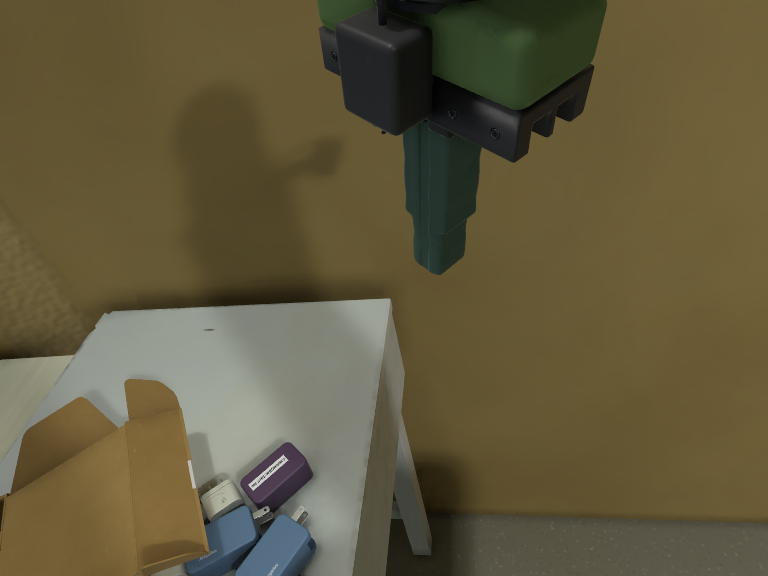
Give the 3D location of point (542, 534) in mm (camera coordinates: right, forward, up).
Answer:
(352, 1170, -548)

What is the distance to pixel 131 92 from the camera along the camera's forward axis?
60.0 cm

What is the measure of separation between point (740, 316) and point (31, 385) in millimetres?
1007

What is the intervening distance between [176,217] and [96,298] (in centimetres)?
21.5

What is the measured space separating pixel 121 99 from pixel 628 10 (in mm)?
546

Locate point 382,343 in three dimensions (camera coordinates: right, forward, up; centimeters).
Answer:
(-0.2, 66.7, -7.0)

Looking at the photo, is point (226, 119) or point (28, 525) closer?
point (28, 525)

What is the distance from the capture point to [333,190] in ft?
2.17

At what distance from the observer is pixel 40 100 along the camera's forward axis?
61.1 centimetres

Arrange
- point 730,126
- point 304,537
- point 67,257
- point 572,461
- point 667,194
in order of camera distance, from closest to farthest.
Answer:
1. point 304,537
2. point 730,126
3. point 667,194
4. point 67,257
5. point 572,461

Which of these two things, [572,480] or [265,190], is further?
[572,480]

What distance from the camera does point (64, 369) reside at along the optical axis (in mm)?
728

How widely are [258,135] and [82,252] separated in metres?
0.34

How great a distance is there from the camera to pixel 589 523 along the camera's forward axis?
1171 millimetres

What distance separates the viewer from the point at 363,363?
0.65m

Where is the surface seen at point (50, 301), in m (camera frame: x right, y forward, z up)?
(-0.501, 0.790, -0.020)

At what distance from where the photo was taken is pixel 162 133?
0.63 metres

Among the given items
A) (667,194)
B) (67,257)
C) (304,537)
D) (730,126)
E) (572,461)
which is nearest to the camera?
(304,537)

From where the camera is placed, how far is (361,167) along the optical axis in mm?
636

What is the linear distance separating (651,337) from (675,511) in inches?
22.58

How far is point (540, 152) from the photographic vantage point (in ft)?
1.96

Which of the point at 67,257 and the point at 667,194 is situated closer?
the point at 667,194

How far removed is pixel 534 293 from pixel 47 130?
0.66 m
